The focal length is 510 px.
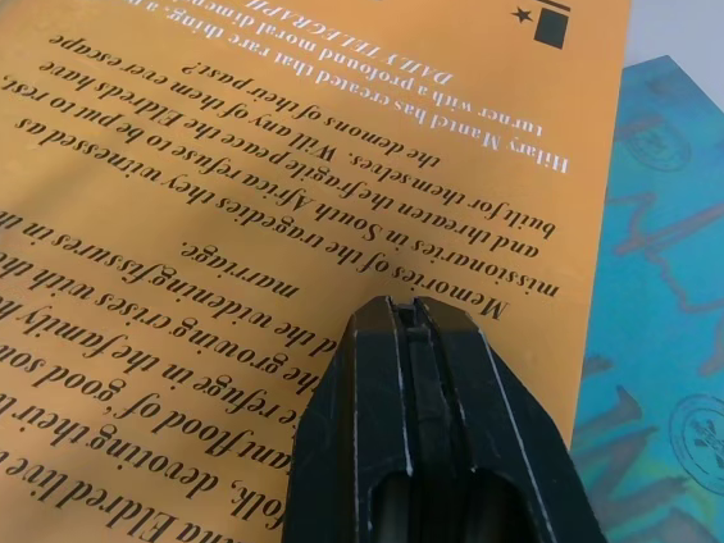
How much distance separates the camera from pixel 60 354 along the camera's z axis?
3.52 inches

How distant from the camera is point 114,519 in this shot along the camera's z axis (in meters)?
0.079

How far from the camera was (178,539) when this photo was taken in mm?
79

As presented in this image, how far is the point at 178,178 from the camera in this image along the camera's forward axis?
0.363 feet

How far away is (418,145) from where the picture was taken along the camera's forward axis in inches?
4.90

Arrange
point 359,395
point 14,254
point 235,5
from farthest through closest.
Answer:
1. point 235,5
2. point 14,254
3. point 359,395

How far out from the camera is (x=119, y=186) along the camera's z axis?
0.107 meters

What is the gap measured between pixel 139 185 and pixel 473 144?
0.263 ft

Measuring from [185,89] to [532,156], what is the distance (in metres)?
0.088

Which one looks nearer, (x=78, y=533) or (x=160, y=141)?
(x=78, y=533)

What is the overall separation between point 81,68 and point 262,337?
80mm

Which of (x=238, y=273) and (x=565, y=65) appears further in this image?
(x=565, y=65)

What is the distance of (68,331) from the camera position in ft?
0.301

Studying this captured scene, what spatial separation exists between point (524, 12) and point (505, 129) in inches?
1.93

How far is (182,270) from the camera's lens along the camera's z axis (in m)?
0.101

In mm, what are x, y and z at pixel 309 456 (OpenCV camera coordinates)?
(-7, 23, 63)

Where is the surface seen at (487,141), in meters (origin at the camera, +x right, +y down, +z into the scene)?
(0.032, -0.033, 0.129)
